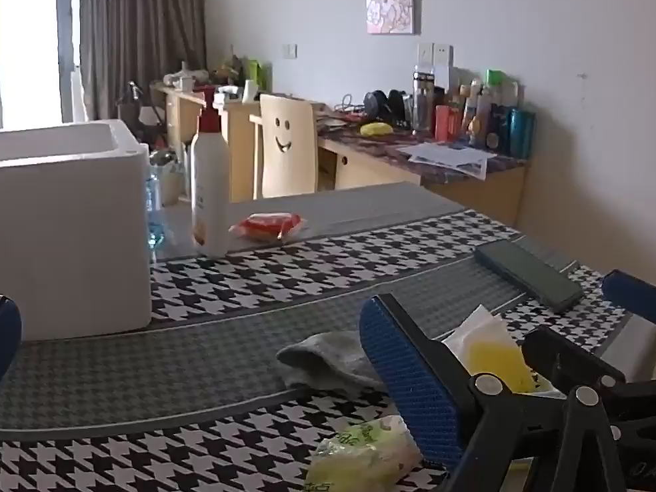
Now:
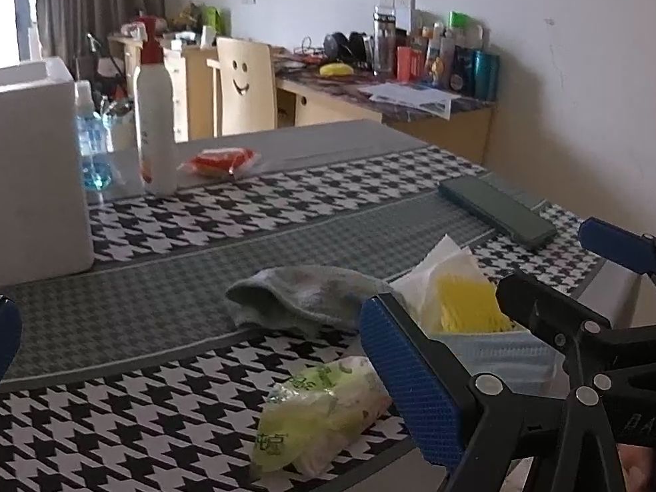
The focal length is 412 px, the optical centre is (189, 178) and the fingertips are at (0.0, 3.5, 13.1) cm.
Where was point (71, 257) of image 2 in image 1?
[132, 317]
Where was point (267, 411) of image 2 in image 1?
[315, 463]
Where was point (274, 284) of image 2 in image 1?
[323, 349]
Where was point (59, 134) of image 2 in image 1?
[127, 203]
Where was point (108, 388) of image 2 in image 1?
[167, 439]
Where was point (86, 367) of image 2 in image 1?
[146, 419]
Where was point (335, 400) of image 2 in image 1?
[376, 454]
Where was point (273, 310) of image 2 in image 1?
[320, 372]
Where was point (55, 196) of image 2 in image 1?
[120, 260]
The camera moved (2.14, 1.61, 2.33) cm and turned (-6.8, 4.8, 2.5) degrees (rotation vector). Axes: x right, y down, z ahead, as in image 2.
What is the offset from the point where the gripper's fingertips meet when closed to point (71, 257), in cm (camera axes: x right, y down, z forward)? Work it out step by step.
Match in image 1: (132, 317)
Lens distortion: small
With the camera's turn undone = (132, 317) rotated by (6.8, -4.8, -2.5) degrees = (104, 269)
Shift in x = 104 - 71 = 33 px
Pixels from centre = 104 - 189 = -85 px
Depth = (focal length * move right - pixels from centre * move ahead) / shift = (412 * 2.14 - (-85) * 2.33) / 33 = (881.68 - (-198.05)) / 33 = 1079.73 / 33 = 32.7 cm
Right of the camera: about -9.7 cm
Down from the camera: about 6.6 cm
Offset = (right, down, depth) - fingertips = (-9.7, 6.6, 32.7) - (0.0, 3.5, 13.1) = (-9.7, 3.1, 19.6) cm
Would the fingertips close on that exact spot? no
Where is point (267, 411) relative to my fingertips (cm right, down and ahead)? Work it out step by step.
Match in image 1: (315, 463)
Lens distortion: too large to triangulate
Estimated depth: about 18.1 cm
Right of the camera: about 3.9 cm
Down from the camera: about 11.7 cm
Offset = (right, down, depth) - fingertips = (3.9, 11.7, 18.1) - (0.0, 3.5, 13.1) = (3.9, 8.2, 5.0) cm
Would the fingertips close on that exact spot? no
